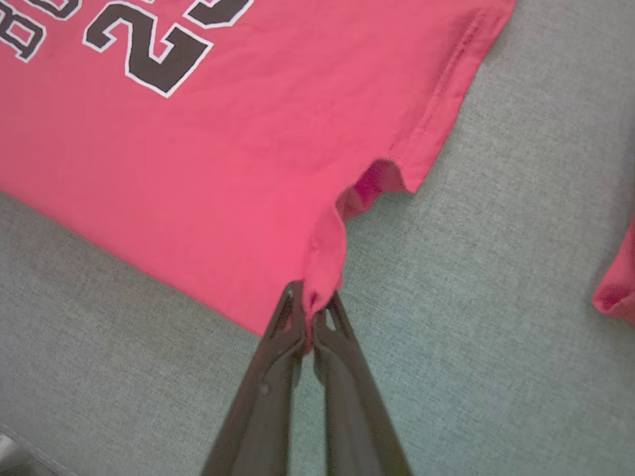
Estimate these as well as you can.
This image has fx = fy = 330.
Tell me the distance between the camera and the spot at 278,190.
A) 0.161 m
B) 0.659 m
C) 0.326 m
A)
Based on this photo, what's the distance between the spot at 88,64 and the spot at 480,184?
A) 0.226 m
B) 0.334 m
A)
Guess how far the spot at 480,184 is from the lens.
A) 0.334 m
B) 0.172 m
B)
How much distance separates the camera from the spot at 2,396?
A) 0.238 m
B) 0.158 m
B)
